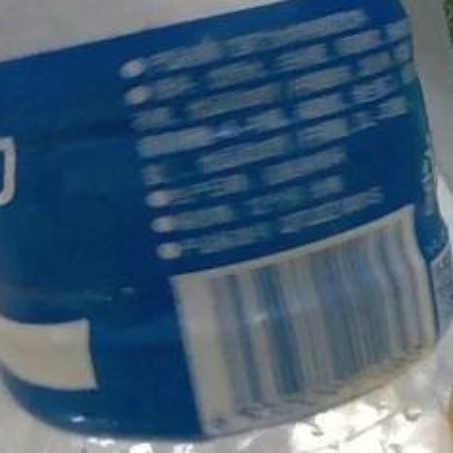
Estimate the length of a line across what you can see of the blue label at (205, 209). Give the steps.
Real size ~ 4.6 cm
Edge pixels: (166, 28), (253, 427)
Size in pixels = sqrt((253 - 166)**2 + (427 - 28)**2) = 408 px
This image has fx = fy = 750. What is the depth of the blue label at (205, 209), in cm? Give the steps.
Distance = focal length * real size / size in pixels = 750 * 4.6 / 408 = 8.5 cm
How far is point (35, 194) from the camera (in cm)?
8.8
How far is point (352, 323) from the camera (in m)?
0.09
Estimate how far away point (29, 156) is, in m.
0.09
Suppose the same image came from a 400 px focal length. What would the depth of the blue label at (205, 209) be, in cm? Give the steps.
Distance = focal length * real size / size in pixels = 400 * 4.6 / 408 = 4.5 cm
